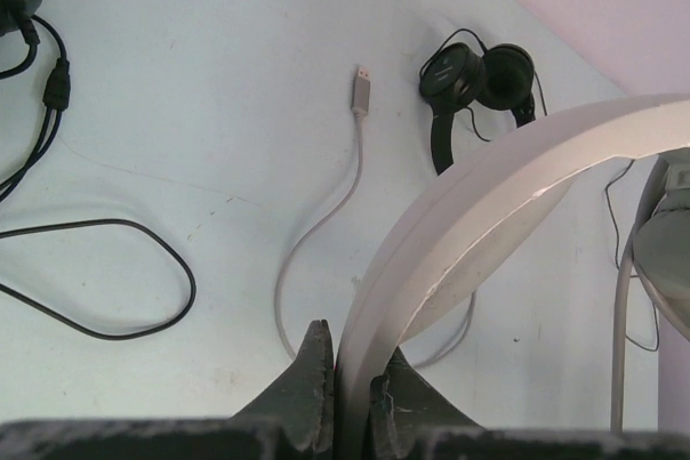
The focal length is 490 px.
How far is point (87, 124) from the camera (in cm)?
34.2
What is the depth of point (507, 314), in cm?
58.4
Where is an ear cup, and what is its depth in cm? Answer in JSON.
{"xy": [510, 67], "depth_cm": 54.3}
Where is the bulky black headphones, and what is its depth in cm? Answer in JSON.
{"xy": [462, 77], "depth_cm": 48.5}
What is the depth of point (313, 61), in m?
0.457
